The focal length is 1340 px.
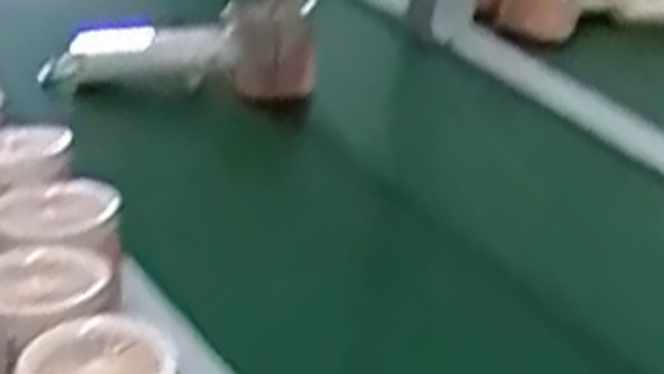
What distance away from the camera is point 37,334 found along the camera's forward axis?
0.54 m

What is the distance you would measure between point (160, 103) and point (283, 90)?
9.0 centimetres

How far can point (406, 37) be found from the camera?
46.99 inches

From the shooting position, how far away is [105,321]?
0.54 metres

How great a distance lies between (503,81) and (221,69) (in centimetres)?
35.5

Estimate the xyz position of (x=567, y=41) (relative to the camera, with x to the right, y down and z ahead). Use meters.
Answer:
(0.205, -0.127, 1.207)

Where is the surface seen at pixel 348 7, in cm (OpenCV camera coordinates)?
(1.4, -15.3, 116.7)

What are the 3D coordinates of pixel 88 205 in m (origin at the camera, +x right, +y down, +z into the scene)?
(-0.117, 0.008, 0.637)

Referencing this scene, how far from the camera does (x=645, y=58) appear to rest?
4.187 ft

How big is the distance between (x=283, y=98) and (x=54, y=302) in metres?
0.45

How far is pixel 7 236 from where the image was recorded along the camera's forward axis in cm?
60.3

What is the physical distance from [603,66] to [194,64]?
1.459ft

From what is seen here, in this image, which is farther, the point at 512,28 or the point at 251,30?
the point at 512,28

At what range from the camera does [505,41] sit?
1204 mm

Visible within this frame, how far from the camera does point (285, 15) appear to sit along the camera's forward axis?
95.6 cm

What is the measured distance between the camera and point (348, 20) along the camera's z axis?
45.35 inches

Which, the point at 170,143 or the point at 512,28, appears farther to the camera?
the point at 512,28

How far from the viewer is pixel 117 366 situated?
1.731 ft

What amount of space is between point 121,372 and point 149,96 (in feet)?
1.54

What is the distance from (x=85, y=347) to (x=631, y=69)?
33.52 inches
